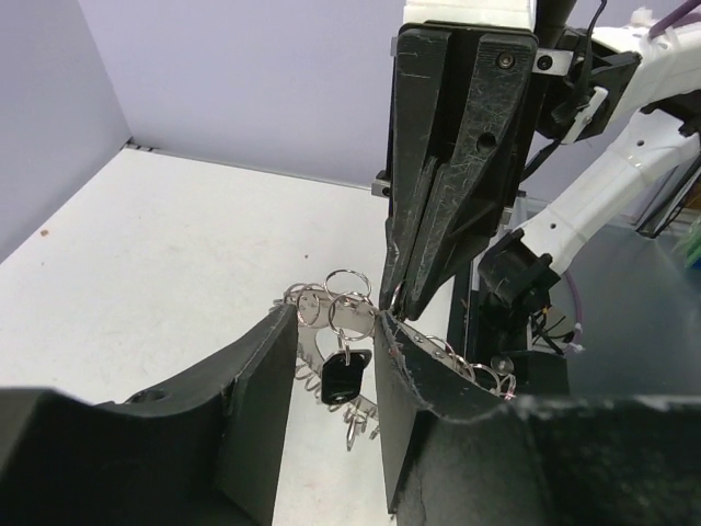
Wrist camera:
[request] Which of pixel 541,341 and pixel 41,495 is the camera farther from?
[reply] Pixel 541,341.
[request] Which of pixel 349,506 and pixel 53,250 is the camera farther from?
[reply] Pixel 53,250.
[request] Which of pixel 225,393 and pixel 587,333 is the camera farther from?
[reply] Pixel 587,333.
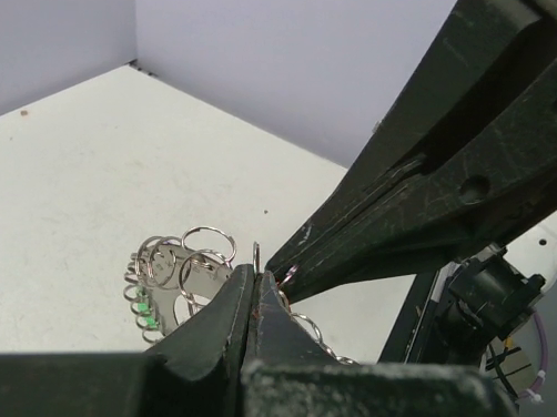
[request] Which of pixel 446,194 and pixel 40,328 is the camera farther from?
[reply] Pixel 40,328.
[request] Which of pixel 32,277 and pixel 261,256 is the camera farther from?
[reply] Pixel 261,256.
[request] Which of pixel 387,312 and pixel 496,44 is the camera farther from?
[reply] Pixel 387,312.
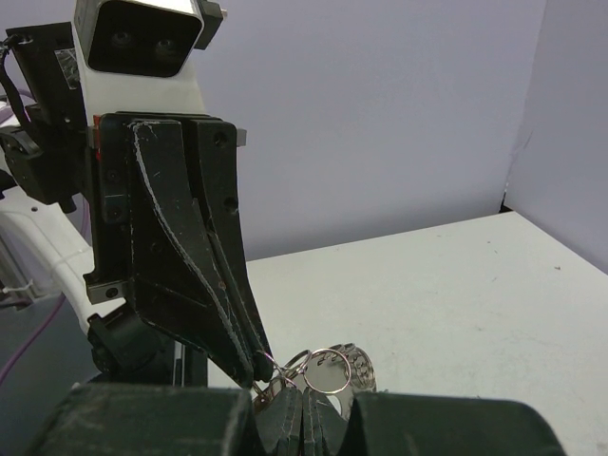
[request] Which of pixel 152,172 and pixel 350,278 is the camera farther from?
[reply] Pixel 350,278.
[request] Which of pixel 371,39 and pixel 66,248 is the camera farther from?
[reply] Pixel 371,39.
